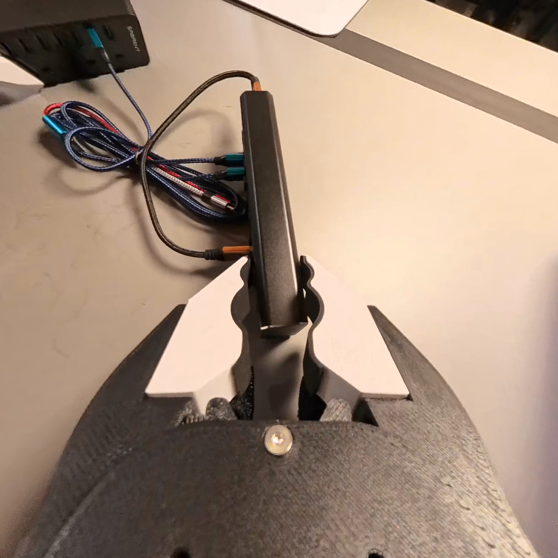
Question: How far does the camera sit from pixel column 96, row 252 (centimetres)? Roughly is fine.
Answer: The depth is 17 centimetres.

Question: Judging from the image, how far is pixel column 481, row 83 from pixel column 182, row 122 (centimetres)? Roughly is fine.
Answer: Around 35 centimetres.

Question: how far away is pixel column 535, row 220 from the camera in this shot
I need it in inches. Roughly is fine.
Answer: Around 8 inches.

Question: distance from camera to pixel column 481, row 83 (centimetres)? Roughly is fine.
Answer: The camera is 28 centimetres from pixel column 481, row 83.

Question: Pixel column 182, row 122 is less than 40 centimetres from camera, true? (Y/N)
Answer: Y

